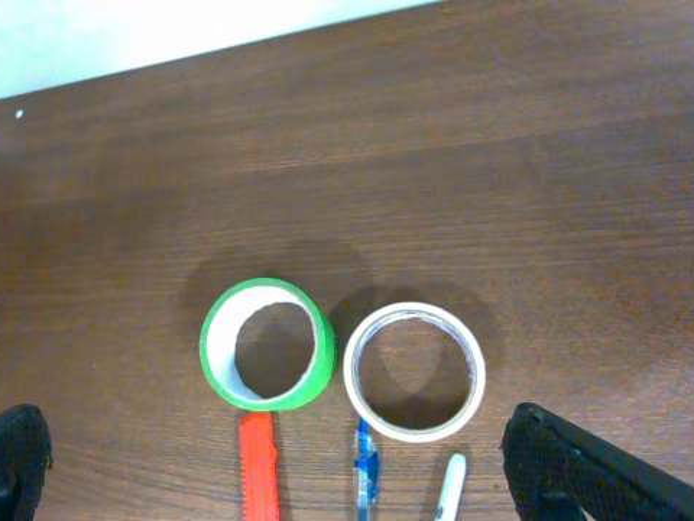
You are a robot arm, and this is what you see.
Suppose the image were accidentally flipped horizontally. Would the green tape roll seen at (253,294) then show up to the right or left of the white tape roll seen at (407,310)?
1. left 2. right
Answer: 2.
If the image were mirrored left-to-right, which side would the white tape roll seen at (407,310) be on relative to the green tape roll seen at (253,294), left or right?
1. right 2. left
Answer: 2.
